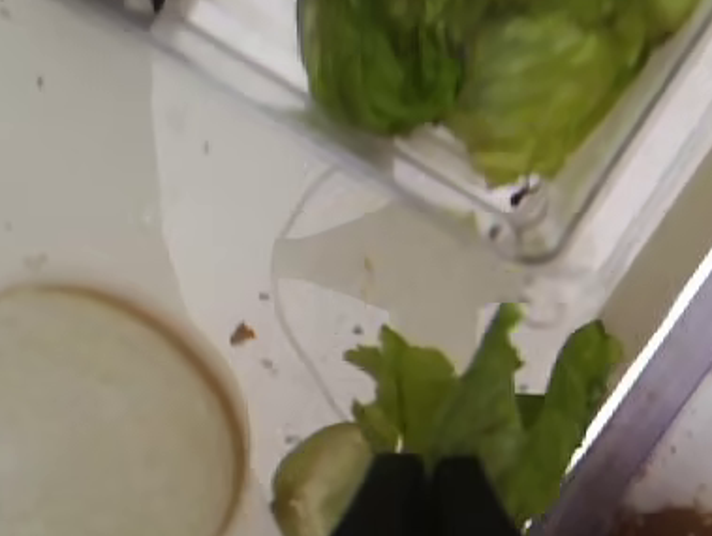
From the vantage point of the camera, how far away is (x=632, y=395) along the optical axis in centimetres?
24.8

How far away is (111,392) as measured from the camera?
0.806 ft

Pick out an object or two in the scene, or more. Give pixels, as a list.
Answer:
- lettuce leaf (487, 407)

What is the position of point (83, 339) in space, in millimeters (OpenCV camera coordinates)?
(-70, 18, 244)

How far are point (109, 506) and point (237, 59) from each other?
12.3 centimetres

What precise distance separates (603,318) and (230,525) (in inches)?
4.68

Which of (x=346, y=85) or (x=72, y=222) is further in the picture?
(x=72, y=222)

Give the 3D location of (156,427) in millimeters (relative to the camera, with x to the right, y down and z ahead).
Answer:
(-52, 42, 246)

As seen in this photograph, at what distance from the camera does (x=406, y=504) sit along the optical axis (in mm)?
101

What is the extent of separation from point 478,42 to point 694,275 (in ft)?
0.261

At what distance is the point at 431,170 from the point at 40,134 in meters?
0.103

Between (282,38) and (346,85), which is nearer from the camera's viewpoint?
(346,85)

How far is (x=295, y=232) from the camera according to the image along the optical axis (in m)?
0.248

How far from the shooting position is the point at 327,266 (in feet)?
0.817

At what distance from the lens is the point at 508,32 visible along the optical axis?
222 mm

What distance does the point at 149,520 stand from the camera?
0.251 meters

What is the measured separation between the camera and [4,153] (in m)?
0.253
